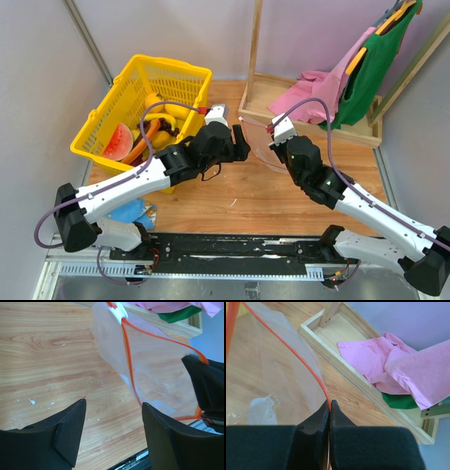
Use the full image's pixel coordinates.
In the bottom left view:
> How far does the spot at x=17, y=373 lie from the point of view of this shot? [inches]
approximately 11.8 in
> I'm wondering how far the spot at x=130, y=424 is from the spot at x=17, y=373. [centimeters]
approximately 32.4 cm
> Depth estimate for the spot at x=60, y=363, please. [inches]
approximately 13.5 in
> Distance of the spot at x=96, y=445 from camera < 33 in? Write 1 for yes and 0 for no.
1
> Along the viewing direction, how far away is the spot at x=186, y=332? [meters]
approximately 0.544 m
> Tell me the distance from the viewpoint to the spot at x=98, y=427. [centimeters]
approximately 37.1 cm
